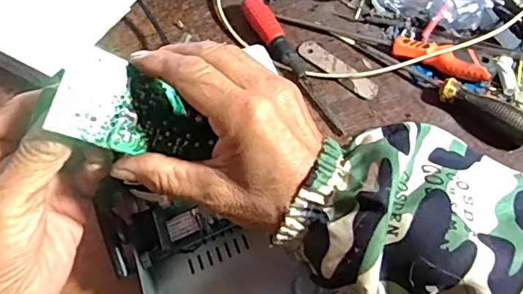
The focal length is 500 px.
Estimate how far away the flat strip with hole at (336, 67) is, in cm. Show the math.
Opposite edges: (300, 44), (376, 96)
True span parallel to the image plane ~ 8.6 cm
Span in the image = sqrt((376 - 300)**2 + (96 - 44)**2) = 92 px
Depth = focal length * true span / span in the image = 500 * 8.6 / 92 = 46.7 cm
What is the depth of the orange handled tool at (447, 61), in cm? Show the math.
Opposite edges: (391, 48), (491, 74)
True span parallel to the image plane ~ 9.5 cm
Span in the image = sqrt((491 - 391)**2 + (74 - 48)**2) = 103 px
Depth = focal length * true span / span in the image = 500 * 9.5 / 103 = 46.1 cm
